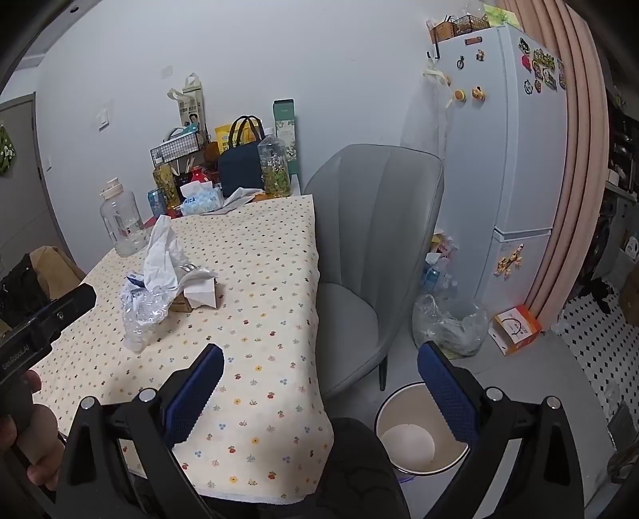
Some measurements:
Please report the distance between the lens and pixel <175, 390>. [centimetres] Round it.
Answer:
I'd estimate 7 cm.
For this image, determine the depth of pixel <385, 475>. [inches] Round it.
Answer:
10 in or so.
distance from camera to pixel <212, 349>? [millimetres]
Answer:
Its depth is about 98 mm.
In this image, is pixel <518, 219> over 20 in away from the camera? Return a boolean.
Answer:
True
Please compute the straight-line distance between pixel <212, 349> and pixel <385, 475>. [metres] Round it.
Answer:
That's roughly 0.33 m.
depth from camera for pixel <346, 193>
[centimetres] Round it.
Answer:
Estimated at 71 cm.
